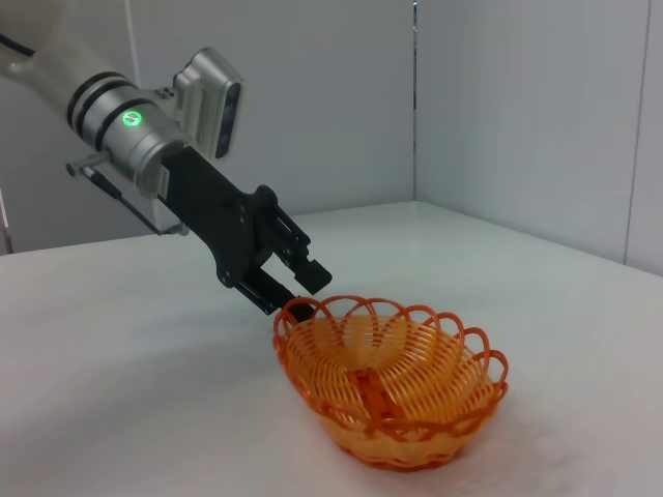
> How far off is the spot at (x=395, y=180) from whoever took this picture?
Approximately 92.6 cm
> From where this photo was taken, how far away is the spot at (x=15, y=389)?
Approximately 41.7 cm
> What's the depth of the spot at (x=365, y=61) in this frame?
Approximately 85.7 cm
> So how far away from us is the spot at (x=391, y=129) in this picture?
Approximately 90.1 cm
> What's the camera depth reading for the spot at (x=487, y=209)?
Approximately 80.1 cm
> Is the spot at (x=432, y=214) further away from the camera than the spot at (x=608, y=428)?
Yes
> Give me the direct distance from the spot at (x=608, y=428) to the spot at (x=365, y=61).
Approximately 63.1 cm
